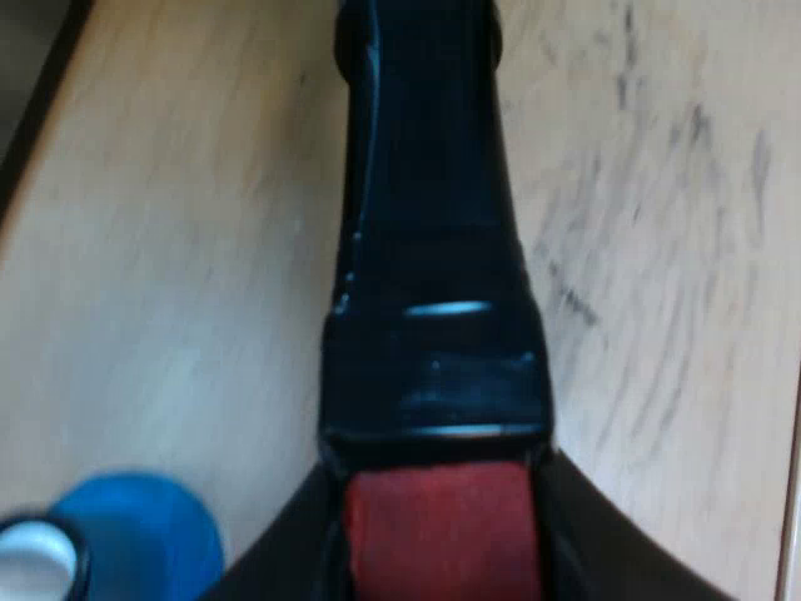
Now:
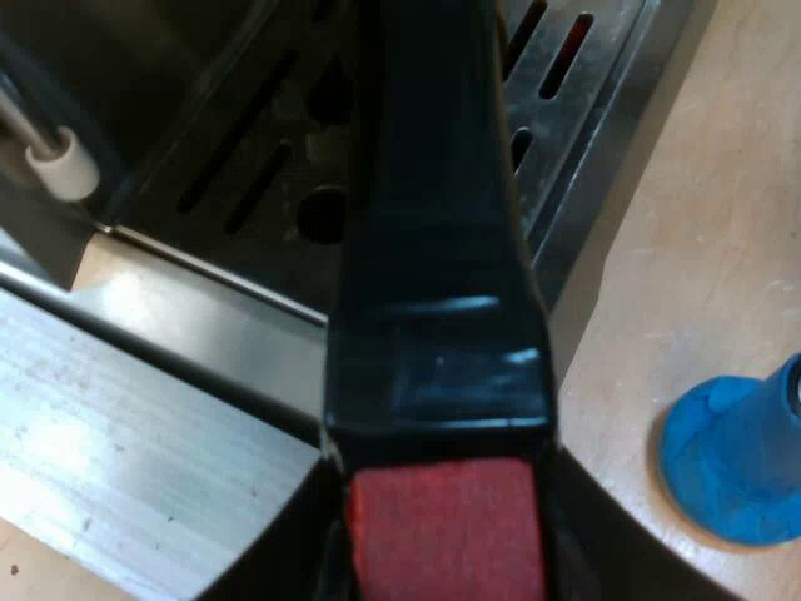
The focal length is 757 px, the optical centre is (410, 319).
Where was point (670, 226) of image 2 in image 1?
[64, 281]
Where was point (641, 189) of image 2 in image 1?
[31, 239]
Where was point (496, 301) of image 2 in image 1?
moved
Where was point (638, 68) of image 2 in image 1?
out of view
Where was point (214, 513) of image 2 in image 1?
out of view
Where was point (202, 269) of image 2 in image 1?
out of view
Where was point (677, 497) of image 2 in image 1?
out of view
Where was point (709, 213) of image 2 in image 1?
[110, 258]
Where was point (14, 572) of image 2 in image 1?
out of view
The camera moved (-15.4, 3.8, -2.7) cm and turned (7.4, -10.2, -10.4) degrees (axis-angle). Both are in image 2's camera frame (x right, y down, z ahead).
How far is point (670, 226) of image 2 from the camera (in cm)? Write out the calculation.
In image 1: (64, 281)
Lens distortion: small
Corrected for the turn = (64, 281) rotated by (-7.4, 10.2, 10.4) degrees = (219, 332)
Disparity in x = 219 - 670 = -451 px
Pixels from centre = 219 - 410 = -191 px
Depth = (focal length * move right - pixels from centre * move ahead) / disparity = (757 * (-15.4) - (-191) * (-2.7)) / (-451) = (-11657.8 - 515.7) / (-451) = -12173.5 / (-451) = 27.0 cm
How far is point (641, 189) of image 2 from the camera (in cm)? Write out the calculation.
In image 1: (31, 239)
Lens distortion: small
Corrected for the turn = (31, 239) rotated by (-7.4, 10.2, 10.4) degrees = (200, 289)
Disparity in x = 200 - 641 = -441 px
Pixels from centre = 200 - 410 = -210 px
Depth = (focal length * move right - pixels from centre * move ahead) / disparity = (757 * (-15.4) - (-210) * (-2.7)) / (-441) = (-11657.8 - 567) / (-441) = -12224.8 / (-441) = 27.7 cm
